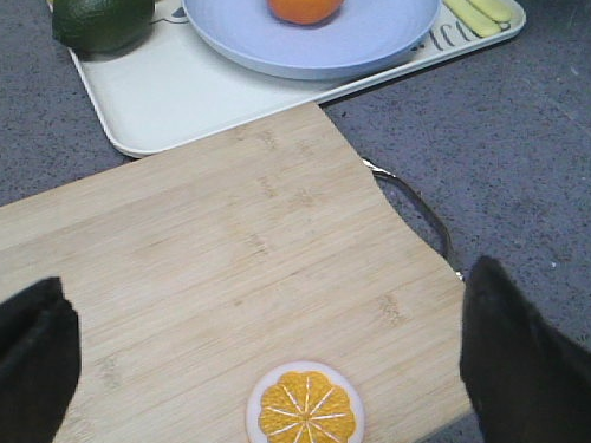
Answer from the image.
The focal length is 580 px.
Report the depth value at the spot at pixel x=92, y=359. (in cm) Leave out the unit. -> 30.9
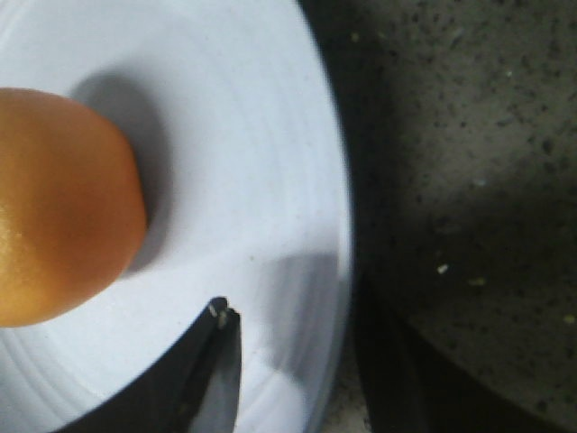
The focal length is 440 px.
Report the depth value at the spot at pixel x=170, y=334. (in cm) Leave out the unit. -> 16.0
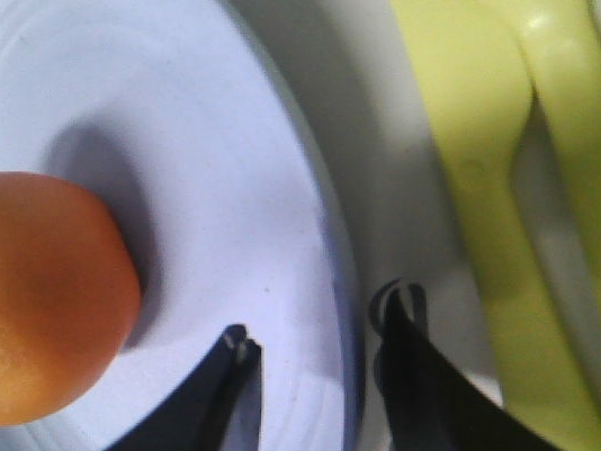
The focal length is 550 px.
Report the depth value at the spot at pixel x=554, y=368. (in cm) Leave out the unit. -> 10.5
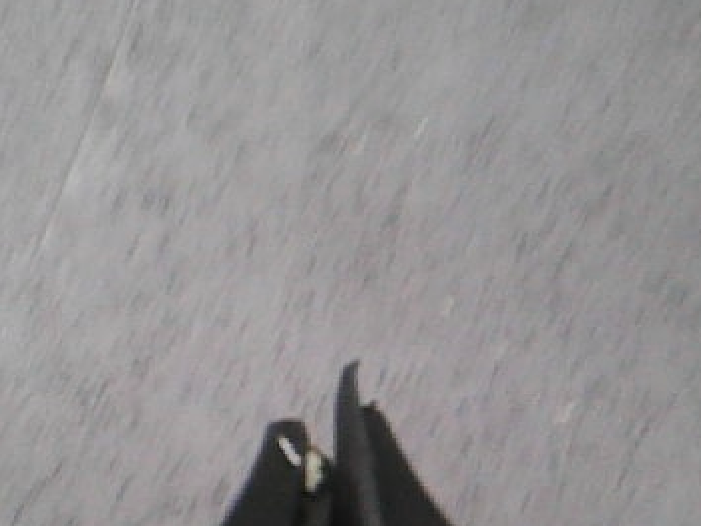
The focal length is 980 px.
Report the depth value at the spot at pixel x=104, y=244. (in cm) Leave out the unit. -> 30.5
